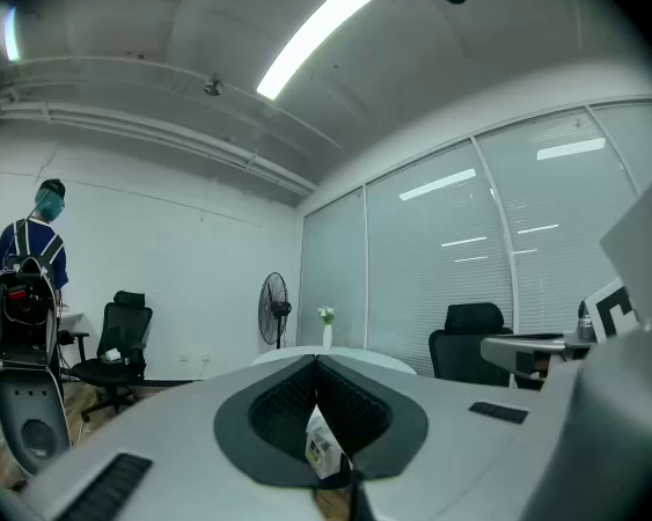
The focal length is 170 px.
What's the camera's distance to the pedestal fan at pixel 276,303?
a: 2.73 meters
b: 1.74 meters
Answer:
b
Who is nearer to the camera, the surface at 374,391 or the surface at 320,171?
a: the surface at 320,171
b: the surface at 374,391
Answer:
b
Depth of the surface at 434,322 from the viewer?
a: 1.56 meters
b: 3.20 meters
c: 2.23 meters
d: 1.09 meters
Answer:
d
What's the camera's distance to the surface at 357,148?
a: 1.15 meters
b: 2.03 meters
Answer:
b
